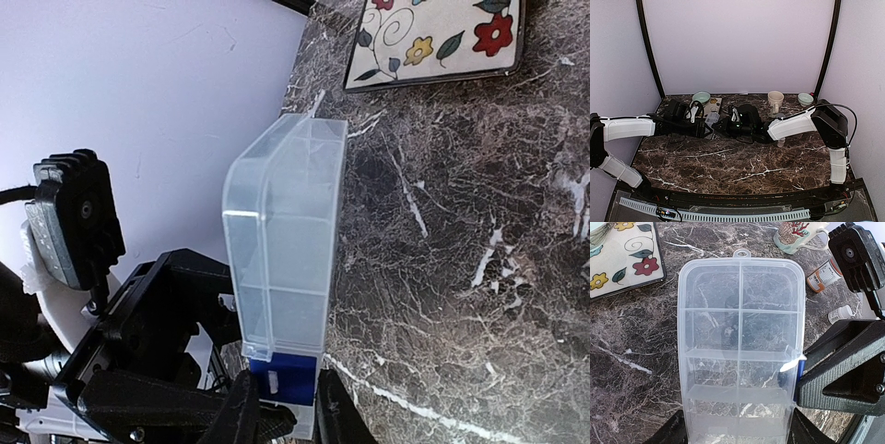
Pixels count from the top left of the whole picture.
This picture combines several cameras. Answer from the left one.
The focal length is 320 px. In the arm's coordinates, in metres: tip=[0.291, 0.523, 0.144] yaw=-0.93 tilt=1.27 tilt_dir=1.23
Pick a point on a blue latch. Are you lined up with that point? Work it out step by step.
Blue latch: pixel (281, 377)
Spot straight below the gripper: (288, 383)
Offset right in the picture ≈ 0.008 m, after correcting for the viewing angle (in raw pixels, the point is left of the landing spot)
Offset up in the picture ≈ 0.002 m
Picture right, in the arm's axes = (cos(yaw), sin(yaw)) = (cos(-0.93), sin(-0.93)) = (0.598, -0.802)
Picture up, in the arm's axes = (-sin(yaw), cos(yaw)) = (0.802, 0.598)
Move = offset right × picture right + offset up × picture up = 0.008 × (0.598, -0.802) + 0.002 × (0.802, 0.598) = (0.006, -0.005) m
New position = tip + move = (0.291, 0.523) + (0.006, -0.005) = (0.297, 0.518) m
Distance to move = √(0.006² + (-0.005)²) = 0.008 m
Lined up (within 0.02 m)? 0.008 < 0.02, so yes
